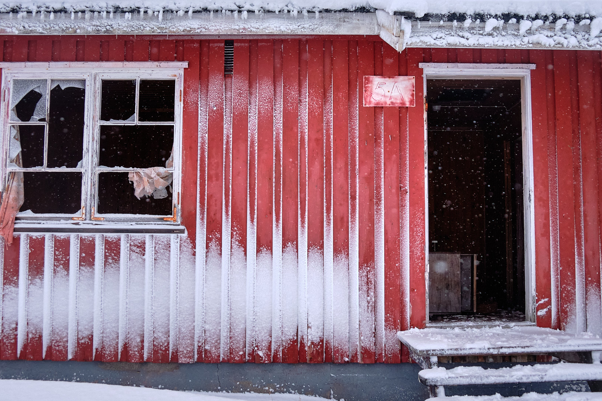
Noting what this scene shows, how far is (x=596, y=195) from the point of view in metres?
3.86

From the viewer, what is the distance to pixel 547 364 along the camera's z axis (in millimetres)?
3290

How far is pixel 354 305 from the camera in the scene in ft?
12.5

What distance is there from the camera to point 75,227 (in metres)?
3.88

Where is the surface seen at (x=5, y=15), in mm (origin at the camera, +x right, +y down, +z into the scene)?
(-2455, -1536, 3610)

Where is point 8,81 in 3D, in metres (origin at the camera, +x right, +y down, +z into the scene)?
(-2.74, -1.12, 4.07)

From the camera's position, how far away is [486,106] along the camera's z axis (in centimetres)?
718

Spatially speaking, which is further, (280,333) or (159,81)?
(159,81)

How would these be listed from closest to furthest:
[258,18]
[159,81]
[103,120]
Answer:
[258,18] < [103,120] < [159,81]

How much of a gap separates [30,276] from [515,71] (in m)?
4.90

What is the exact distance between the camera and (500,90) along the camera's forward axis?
6.09 meters

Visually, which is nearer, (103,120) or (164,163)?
(103,120)

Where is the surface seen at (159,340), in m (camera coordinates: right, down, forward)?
(-1.27, 1.26, 3.81)

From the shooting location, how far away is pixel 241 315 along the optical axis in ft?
12.5

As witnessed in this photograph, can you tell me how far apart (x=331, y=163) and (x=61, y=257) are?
102 inches

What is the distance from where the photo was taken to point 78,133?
709 cm

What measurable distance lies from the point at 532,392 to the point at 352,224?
2.09 m

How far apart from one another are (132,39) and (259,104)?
1.35 metres

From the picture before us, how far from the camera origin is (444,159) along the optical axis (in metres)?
8.52

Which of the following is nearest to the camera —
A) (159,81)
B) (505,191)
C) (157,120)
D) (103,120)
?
(103,120)

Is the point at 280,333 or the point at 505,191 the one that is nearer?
the point at 280,333

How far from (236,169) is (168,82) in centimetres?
277

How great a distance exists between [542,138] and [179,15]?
341cm
